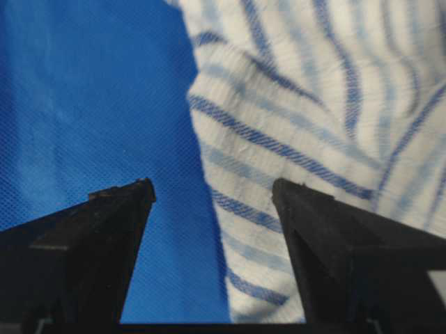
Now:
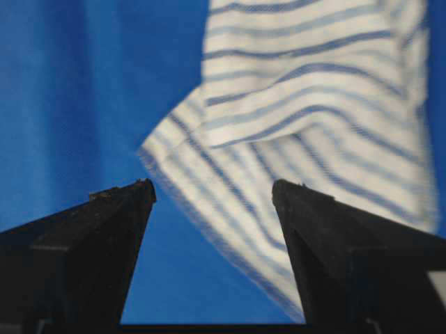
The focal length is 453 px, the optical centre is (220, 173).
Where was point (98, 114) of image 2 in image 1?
[10, 64]
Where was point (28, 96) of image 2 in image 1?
out of view
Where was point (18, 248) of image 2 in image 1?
on the gripper
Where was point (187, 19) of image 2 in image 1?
out of view
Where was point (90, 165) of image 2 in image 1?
out of view
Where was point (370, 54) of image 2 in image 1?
out of view
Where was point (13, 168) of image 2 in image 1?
out of view
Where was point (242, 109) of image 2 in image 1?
[214, 58]
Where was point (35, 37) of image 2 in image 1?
out of view
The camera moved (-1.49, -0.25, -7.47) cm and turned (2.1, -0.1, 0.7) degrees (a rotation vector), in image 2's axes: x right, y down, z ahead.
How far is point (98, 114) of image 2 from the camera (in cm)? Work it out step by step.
Match in image 1: (10, 64)
Lens distortion: small
With the camera's turn undone = (10, 64) rotated by (-2.1, 0.1, -0.7) degrees = (11, 84)
Shift in x = 11 − 98 = -87 px
Pixels from centre = 11 − 220 = -209 px
Depth = (focal length × move right − pixels from centre × move ahead) / shift = (453 × (-1.49) − (-209) × (-7.47)) / (-87) = (-674.97 − 1561.23) / (-87) = -2236.2 / (-87) = 25.7 cm
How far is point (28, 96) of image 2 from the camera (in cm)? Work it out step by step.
Match in image 1: out of view, so can't triangulate
Depth by eye ≈ 25.2 cm
